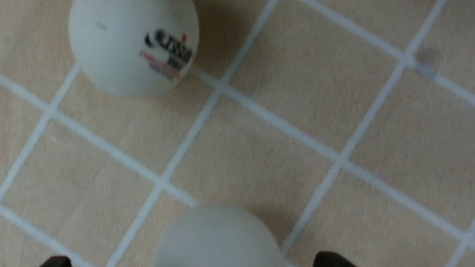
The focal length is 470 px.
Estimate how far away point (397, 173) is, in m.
0.161
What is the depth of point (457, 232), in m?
0.159
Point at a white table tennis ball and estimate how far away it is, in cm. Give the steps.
Position in the image: (133, 14)
Edges: (68, 32), (198, 32)
Span in pixels = 198 - 68 = 130 px
Actual span ≈ 3.8 cm
Depth = focal length × actual span / span in pixels = 470 × 3.8 / 130 = 13.7 cm
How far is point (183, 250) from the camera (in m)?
0.160
